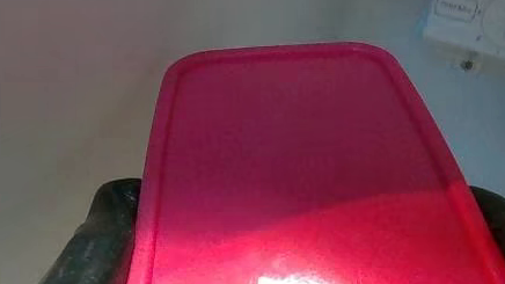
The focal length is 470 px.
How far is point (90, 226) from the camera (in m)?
0.072
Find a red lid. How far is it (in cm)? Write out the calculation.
Position in the image: (319, 262)
Endpoints: (137, 235), (480, 214)
Apparent span = √((480 - 137)² + (235 - 214)²) = 344 px
Physical span ≈ 5.4 cm
Distance from the camera = focal length × physical span / apparent span = 470 × 5.4 / 344 = 7.4 cm
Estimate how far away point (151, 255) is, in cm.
7.0
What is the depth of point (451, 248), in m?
0.071
